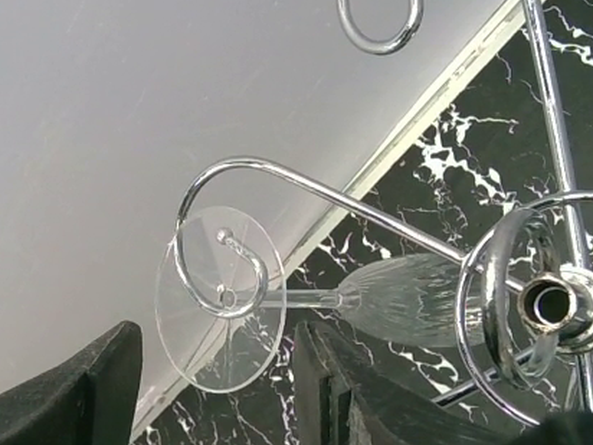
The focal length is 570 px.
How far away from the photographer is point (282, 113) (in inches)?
19.90

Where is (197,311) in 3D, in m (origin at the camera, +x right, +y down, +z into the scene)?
(-0.034, 0.030, 0.190)

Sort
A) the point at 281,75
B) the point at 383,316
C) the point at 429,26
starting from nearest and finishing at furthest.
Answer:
the point at 383,316, the point at 281,75, the point at 429,26

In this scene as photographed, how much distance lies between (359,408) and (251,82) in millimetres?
412

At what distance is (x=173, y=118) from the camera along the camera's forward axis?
0.455 metres

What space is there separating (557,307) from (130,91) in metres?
0.367

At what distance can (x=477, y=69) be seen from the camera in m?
0.530

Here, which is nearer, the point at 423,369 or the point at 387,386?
the point at 387,386

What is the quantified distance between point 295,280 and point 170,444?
26.2cm

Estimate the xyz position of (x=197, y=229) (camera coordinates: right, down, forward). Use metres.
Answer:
(-0.034, 0.003, 0.193)

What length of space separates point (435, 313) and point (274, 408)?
349 mm

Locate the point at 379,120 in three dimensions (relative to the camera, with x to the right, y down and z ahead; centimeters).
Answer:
(7.9, -9.8, 56.6)

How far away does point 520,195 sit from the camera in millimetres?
477

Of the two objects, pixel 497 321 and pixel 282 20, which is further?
pixel 282 20

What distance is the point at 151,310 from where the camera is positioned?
593mm

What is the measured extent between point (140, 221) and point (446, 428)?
1.510ft

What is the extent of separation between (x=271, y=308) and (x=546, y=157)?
1.203 ft

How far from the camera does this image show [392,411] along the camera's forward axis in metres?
0.085

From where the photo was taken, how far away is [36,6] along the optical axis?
0.353 metres

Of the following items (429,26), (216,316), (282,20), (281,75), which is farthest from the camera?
(429,26)

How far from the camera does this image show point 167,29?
0.406 m

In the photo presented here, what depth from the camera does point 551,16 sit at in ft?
1.635

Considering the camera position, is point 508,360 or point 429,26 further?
point 429,26
